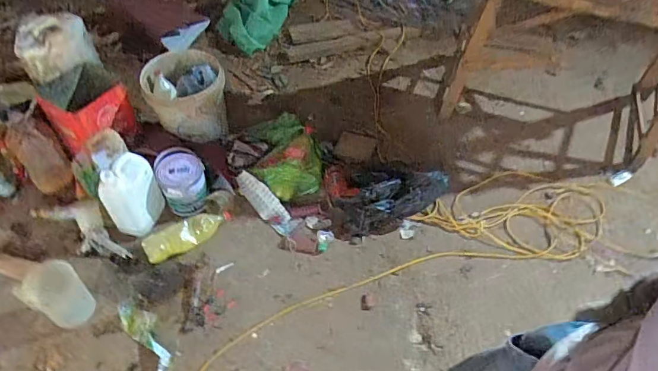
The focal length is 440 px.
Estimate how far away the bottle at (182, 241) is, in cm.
161.7
